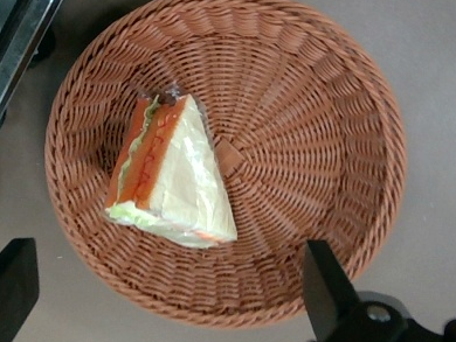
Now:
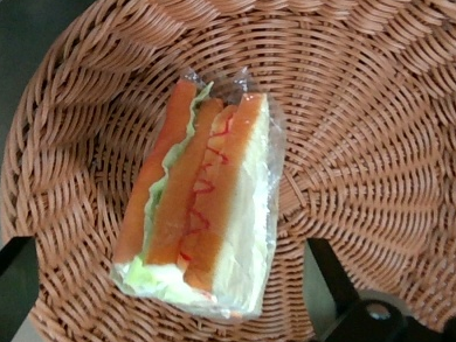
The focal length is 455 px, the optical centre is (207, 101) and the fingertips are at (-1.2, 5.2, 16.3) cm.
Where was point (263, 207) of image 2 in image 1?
[199, 164]
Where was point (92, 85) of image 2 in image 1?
[86, 116]
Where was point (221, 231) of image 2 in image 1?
[155, 179]
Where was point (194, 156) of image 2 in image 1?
[147, 143]
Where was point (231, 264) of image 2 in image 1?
[166, 196]
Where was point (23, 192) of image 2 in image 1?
[62, 189]
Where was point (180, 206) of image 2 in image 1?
[137, 171]
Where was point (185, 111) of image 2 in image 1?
[141, 117]
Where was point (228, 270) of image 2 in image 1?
[163, 199]
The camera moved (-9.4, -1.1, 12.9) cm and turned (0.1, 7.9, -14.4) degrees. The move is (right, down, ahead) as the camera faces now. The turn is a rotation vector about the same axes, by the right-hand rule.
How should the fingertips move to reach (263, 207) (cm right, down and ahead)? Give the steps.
In image 1: (199, 164)
Lens distortion: small
With the camera's turn undone = (199, 164) rotated by (-0.1, -7.9, 14.4) degrees = (120, 154)
Parallax in x = 120 − 263 = -143 px
Pixels from centre = 120 − 207 = -87 px
Depth = (focal length × move right − pixels from centre × move ahead) ÷ parallax = (455 × (-9.4) − (-87) × 12.9) ÷ (-143) = (-4277 − (-1122.3)) ÷ (-143) = -3154.7 ÷ (-143) = 22.1 cm
Right of the camera = (x − centre x) × depth ÷ focal length = (263 − 207) × 22.1 ÷ 455 = 2.7 cm
Down from the camera = (y − centre y) × depth ÷ focal length = (207 − 101) × 22.1 ÷ 455 = 5.1 cm
Offset = (right, down, depth) − fingertips = (2.7, 5.1, 22.1) − (-1.2, 5.2, 16.3) = (3.9, -0.1, 5.8) cm
Between the fingers? no
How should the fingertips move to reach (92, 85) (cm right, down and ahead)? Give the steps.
In image 1: (86, 116)
Lens distortion: small
With the camera's turn undone = (86, 116) rotated by (-0.1, -7.9, 14.4) degrees = (16, 77)
Parallax in x = 16 − 92 = -76 px
Pixels from centre = 16 − 207 = -191 px
Depth = (focal length × move right − pixels from centre × move ahead) ÷ parallax = (455 × (-9.4) − (-191) × 12.9) ÷ (-76) = (-4277 − (-2463.9)) ÷ (-76) = -1813.1 ÷ (-76) = 23.9 cm
Right of the camera = (x − centre x) × depth ÷ focal length = (92 − 207) × 23.9 ÷ 455 = -6.0 cm
Down from the camera = (y − centre y) × depth ÷ focal length = (85 − 101) × 23.9 ÷ 455 = -0.8 cm
Offset = (right, down, depth) − fingertips = (-6.0, -0.8, 23.9) − (-1.2, 5.2, 16.3) = (-4.8, -6.0, 7.6) cm
Between the fingers? no
